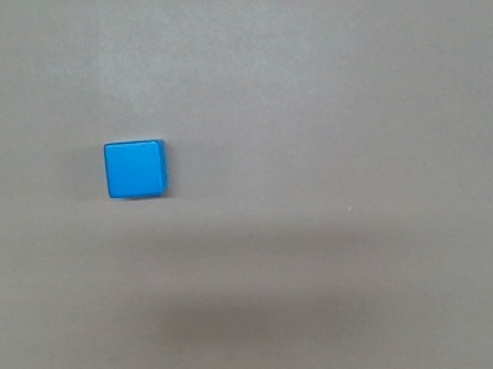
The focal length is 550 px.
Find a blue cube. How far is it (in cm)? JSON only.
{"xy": [136, 163], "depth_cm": 50.4}
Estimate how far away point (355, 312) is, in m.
0.573
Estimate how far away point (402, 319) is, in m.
0.575
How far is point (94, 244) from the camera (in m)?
0.557
